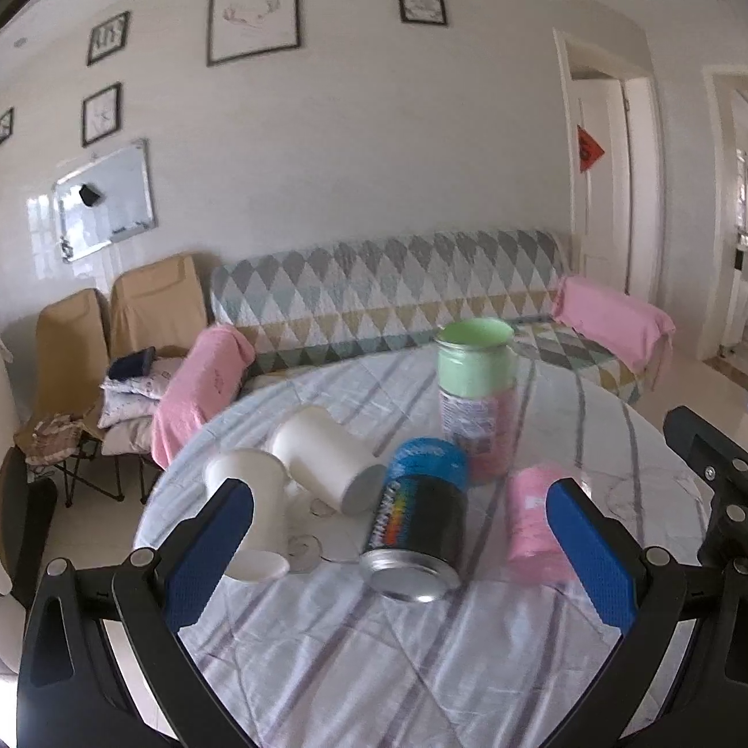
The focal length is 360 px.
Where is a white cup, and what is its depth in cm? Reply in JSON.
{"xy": [323, 458], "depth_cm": 26.5}
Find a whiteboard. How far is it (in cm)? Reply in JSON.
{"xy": [122, 214], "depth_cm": 108.5}
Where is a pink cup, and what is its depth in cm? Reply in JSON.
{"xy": [537, 559], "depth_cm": 18.0}
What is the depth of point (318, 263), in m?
1.317
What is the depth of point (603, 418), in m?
0.348
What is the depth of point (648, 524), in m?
0.217
